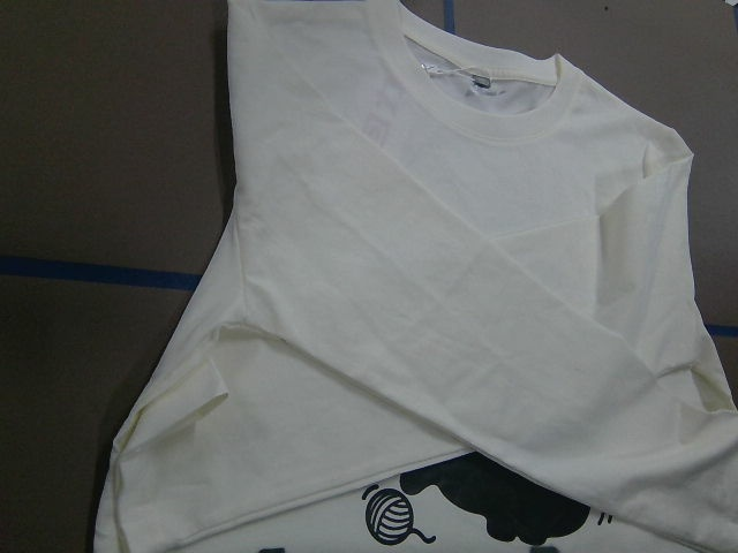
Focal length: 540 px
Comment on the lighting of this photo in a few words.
Dim, with soft shadows.
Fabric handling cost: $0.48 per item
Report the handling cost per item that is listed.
The listed handling cost is $0.48 per item.
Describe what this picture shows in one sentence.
An off-white long-sleeved top with a dark printed design lies on a brownish surface marked with blue lines, its sleeves folded across the front.
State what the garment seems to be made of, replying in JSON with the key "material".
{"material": "fabric"}
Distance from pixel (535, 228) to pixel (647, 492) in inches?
8.4
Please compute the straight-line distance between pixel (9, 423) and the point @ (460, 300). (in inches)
10.8
